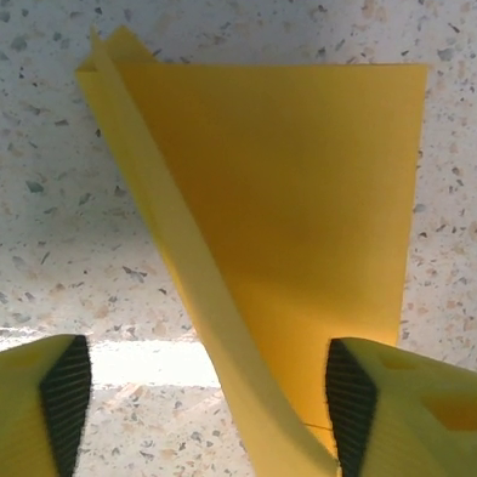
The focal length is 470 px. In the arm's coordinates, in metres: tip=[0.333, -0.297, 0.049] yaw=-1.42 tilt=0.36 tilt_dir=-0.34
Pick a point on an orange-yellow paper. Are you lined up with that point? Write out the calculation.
Orange-yellow paper: at (270, 174)
Spot straight below the gripper: (190, 305)
Gap right in the image ~ 0.022 m
Gap up in the image ~ 0.031 m
Image right, in the arm's axes = (cos(yaw), sin(yaw)) = (cos(-1.42), sin(-1.42)) = (0.150, -0.989)
Image up, in the arm's axes = (-sin(yaw), cos(yaw)) = (0.989, 0.150)
Move = gap right * image right + gap up * image up = 0.022 * (0.150, -0.989) + 0.031 * (0.989, 0.150) = (0.034, -0.017) m
New position = tip + move = (0.333, -0.297) + (0.034, -0.017) = (0.367, -0.314) m
Length of the move = sqrt(0.034**2 + (-0.017)**2) = 0.038 m
Lined up (within 0.02 m)? 0.038 >= 0.02, so no
